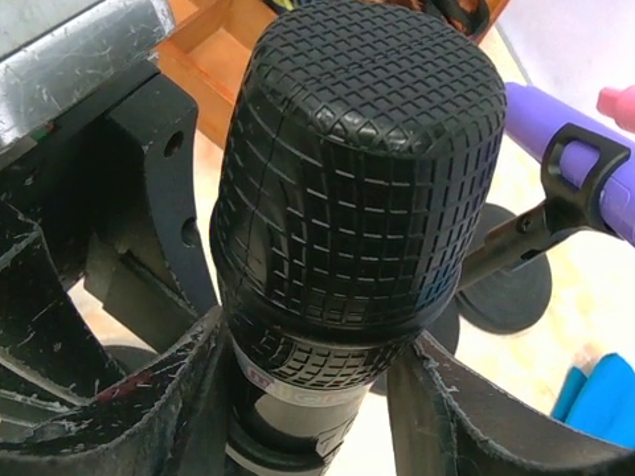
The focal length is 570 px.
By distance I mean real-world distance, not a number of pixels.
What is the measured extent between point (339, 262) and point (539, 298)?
16.62 inches

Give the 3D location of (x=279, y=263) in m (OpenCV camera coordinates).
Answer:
(-0.006, 0.004, 0.087)

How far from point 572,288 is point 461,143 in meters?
0.482

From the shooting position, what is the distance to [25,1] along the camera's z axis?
71mm

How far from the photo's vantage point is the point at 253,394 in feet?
0.395

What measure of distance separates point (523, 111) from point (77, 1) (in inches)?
10.71

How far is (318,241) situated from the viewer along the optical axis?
0.081 m

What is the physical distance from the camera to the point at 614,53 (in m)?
0.551

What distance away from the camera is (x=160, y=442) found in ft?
0.267

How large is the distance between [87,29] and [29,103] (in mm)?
13

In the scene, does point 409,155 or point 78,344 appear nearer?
point 409,155

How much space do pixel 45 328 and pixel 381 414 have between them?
0.961ft

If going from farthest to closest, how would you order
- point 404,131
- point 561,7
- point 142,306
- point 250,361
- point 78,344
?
point 561,7, point 142,306, point 78,344, point 250,361, point 404,131

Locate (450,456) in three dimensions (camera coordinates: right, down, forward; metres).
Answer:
(0.020, 0.032, 0.084)

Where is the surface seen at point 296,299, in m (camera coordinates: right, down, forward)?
(-0.003, 0.010, 0.090)

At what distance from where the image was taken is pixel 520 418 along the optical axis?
8.1 centimetres

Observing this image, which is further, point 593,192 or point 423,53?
point 593,192

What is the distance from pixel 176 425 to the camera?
0.090 meters

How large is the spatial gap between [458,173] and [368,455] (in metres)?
0.328

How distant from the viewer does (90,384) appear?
0.145 meters

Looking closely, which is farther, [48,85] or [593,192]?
[593,192]

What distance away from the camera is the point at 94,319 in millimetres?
329

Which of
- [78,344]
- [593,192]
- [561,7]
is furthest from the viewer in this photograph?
[561,7]
